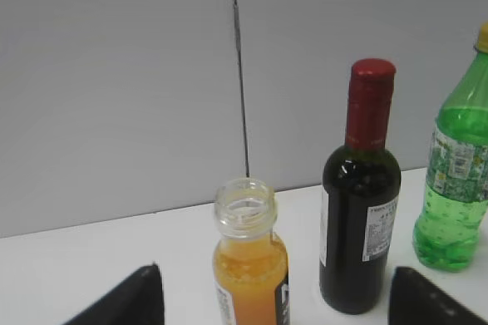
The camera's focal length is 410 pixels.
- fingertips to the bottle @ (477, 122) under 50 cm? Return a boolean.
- True
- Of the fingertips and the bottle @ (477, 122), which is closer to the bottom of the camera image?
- The fingertips
